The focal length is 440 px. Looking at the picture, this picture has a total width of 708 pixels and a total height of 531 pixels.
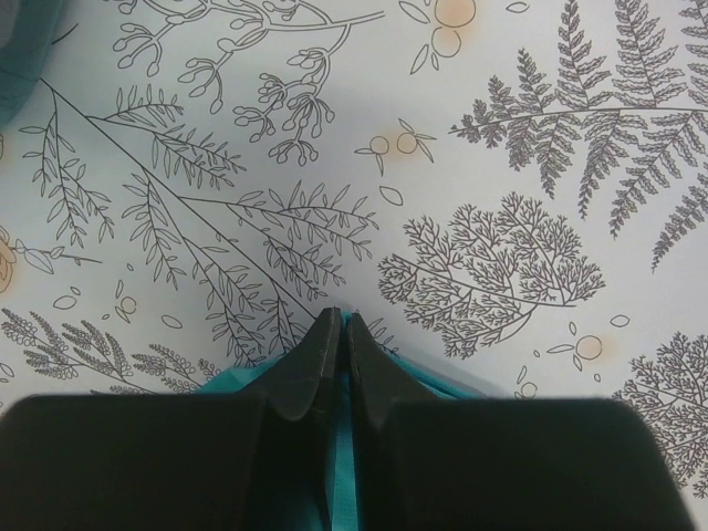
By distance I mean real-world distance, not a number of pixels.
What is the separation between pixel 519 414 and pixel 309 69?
0.133 metres

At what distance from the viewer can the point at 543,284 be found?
0.147 metres

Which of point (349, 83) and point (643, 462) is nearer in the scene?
point (643, 462)

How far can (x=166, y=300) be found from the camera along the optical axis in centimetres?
15.3

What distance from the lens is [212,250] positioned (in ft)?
0.491

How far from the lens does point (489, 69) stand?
0.137 meters

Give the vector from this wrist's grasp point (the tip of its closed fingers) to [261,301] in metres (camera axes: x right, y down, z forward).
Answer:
(-0.028, -0.007, 0.003)

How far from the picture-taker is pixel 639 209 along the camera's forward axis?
0.466 ft

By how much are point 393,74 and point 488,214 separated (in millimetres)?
55

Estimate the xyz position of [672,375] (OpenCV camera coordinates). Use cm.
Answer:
(11.5, 3.7, 15.1)

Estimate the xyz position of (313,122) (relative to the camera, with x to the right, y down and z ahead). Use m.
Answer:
(-0.010, -0.048, 0.142)

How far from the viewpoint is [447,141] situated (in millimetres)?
141

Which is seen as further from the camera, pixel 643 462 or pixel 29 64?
pixel 29 64

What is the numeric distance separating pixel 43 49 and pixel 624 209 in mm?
198

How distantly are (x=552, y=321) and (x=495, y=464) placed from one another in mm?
134

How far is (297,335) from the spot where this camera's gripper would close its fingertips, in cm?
1.7

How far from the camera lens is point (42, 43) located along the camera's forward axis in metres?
0.139

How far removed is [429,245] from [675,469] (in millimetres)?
123

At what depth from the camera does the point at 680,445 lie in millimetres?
155

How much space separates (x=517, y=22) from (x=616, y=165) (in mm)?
56

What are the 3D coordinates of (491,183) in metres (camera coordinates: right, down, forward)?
(0.048, -0.028, 0.143)

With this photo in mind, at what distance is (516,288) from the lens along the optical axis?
0.148 meters

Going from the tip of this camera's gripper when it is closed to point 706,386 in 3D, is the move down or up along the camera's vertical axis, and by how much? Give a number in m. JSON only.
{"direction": "down", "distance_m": 0.023}

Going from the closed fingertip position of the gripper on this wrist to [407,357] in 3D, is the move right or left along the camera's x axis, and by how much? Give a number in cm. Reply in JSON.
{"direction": "right", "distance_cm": 2.3}

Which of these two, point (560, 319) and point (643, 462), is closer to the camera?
point (643, 462)
